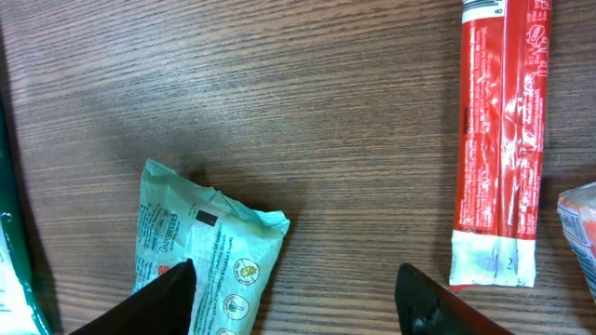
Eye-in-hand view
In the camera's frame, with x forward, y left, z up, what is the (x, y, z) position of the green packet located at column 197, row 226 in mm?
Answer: (142, 46, -28)
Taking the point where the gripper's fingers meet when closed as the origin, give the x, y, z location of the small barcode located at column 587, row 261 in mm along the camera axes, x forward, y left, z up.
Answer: (15, -107, 0)
